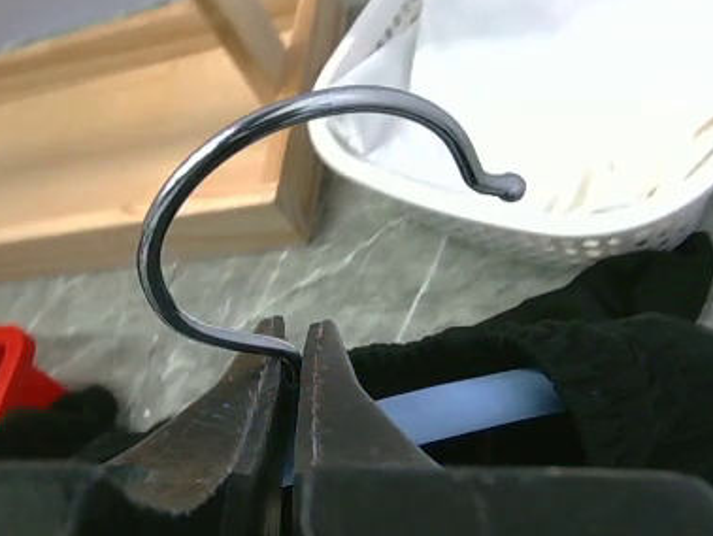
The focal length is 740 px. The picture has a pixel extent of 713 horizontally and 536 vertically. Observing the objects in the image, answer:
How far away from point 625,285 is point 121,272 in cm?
36.4

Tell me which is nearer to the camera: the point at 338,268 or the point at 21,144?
the point at 338,268

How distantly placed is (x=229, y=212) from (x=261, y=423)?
0.400m

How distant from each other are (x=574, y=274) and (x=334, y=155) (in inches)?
5.89

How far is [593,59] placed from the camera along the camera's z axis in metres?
0.418

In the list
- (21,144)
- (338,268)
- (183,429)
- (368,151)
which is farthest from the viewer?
(21,144)

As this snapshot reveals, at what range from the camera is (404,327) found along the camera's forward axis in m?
0.447

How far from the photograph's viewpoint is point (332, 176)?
530 millimetres

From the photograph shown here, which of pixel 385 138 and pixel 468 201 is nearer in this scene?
pixel 468 201

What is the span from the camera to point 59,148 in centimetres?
66.7

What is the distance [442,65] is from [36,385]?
327 millimetres

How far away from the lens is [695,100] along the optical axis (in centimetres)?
37.2

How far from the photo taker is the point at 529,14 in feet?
1.493

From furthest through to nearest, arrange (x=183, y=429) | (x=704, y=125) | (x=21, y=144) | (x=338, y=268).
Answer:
(x=21, y=144)
(x=338, y=268)
(x=704, y=125)
(x=183, y=429)

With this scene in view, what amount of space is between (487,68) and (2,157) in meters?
0.487

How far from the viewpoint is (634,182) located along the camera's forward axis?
0.366 meters

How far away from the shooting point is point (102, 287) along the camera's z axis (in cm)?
56.0

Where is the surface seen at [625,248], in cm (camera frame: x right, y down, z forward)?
(13.3, -1.0, 37.2)

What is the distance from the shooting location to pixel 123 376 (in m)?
0.508

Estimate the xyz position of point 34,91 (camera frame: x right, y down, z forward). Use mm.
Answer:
(-324, -178, 724)

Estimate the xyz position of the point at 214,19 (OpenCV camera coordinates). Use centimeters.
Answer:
(-9.1, -15.8, 46.2)

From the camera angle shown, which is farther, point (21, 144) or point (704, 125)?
point (21, 144)

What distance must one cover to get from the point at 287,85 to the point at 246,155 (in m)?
0.075
